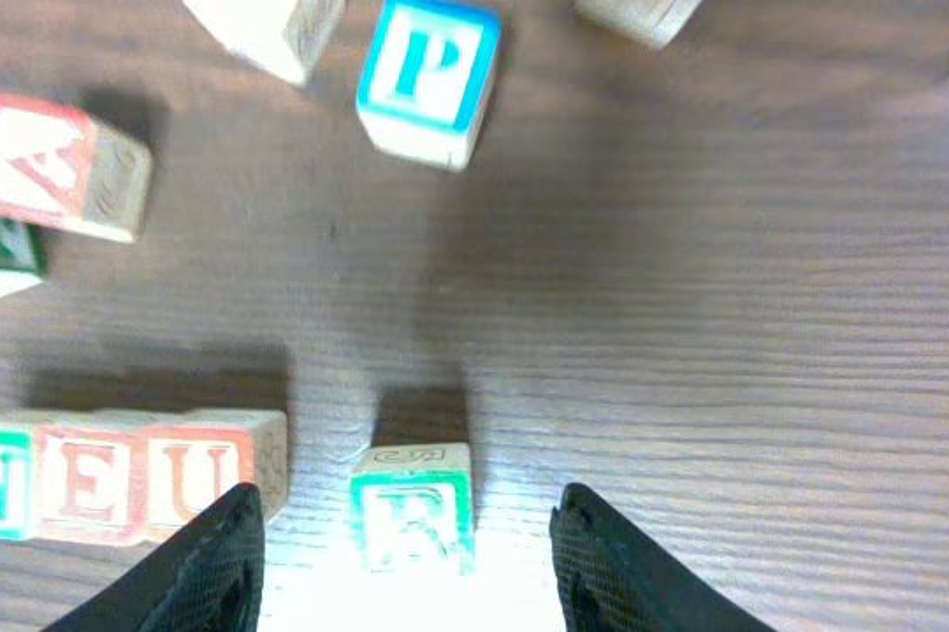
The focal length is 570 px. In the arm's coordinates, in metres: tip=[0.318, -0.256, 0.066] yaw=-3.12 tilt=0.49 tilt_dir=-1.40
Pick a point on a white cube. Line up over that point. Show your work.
White cube: pixel (276, 32)
Where the gripper would land: (416, 449)
Error right in the image: about -0.036 m
Error up in the image: about 0.107 m
Image right, in the arm's axes = (cos(yaw), sin(yaw)) = (cos(-3.12), sin(-3.12)) = (-1.000, -0.022)
Image up, in the arm's axes = (-sin(yaw), cos(yaw)) = (0.022, -1.000)
Move = error right * image right + error up * image up = -0.036 * (-1.000, -0.022) + 0.107 * (0.022, -1.000) = (0.038, -0.106) m
Target = tip + move = (0.318, -0.256) + (0.038, -0.106) = (0.356, -0.362) m
Distance to move = sqrt(0.038^2 + (-0.106)^2) = 0.113 m
Lined up to begin with (within 0.02 m)? 0.113 >= 0.02, so no
